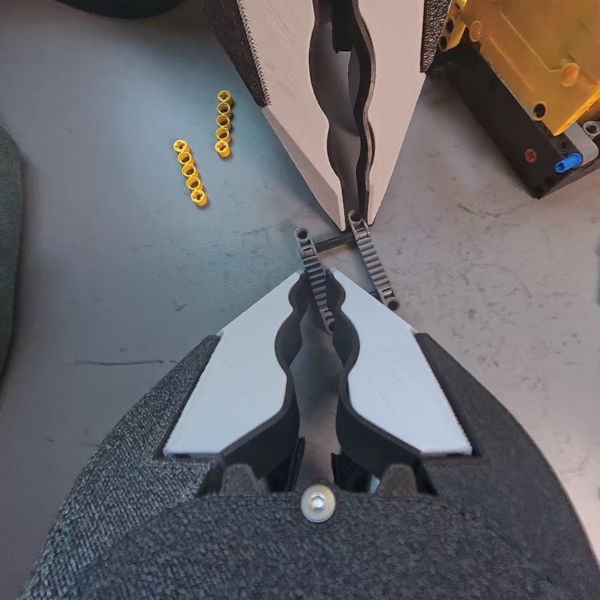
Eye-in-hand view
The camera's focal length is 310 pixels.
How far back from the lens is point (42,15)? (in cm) Around 20.5 cm.
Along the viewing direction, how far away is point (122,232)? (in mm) Around 171 mm.
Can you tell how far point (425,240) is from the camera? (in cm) Around 15.6 cm.
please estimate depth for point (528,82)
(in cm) Around 12.5 cm.
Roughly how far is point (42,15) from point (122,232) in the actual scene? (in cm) Around 15.7 cm.
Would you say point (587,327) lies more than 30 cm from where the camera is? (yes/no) No.
